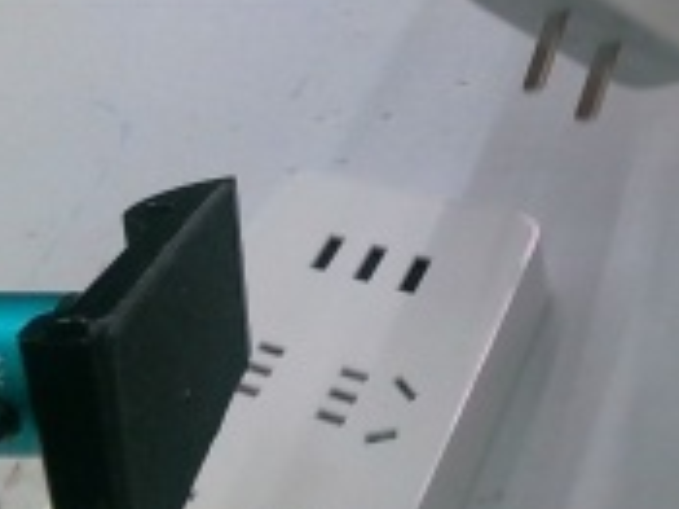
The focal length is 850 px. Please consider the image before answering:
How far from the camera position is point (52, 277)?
31.2 centimetres

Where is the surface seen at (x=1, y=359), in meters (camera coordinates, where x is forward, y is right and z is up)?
(0.083, -0.031, -0.010)

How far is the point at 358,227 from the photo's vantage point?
0.249 metres

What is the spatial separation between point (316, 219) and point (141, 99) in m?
0.150

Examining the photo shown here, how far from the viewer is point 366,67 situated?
0.350 m

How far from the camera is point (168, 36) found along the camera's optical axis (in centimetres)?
40.0

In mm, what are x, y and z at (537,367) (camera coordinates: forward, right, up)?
(238, 57, -32)

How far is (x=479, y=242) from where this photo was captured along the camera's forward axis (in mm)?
234

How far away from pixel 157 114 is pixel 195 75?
0.087 ft

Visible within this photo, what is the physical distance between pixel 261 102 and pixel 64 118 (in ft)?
0.293

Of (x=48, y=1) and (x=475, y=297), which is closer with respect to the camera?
(x=475, y=297)

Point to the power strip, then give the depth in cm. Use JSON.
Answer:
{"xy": [401, 324], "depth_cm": 22.2}

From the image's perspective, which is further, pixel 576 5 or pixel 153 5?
pixel 153 5

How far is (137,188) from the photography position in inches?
13.09

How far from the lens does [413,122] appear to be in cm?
32.0

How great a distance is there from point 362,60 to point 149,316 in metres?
0.287

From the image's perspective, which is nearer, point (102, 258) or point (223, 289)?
point (223, 289)

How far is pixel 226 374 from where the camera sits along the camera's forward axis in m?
0.102
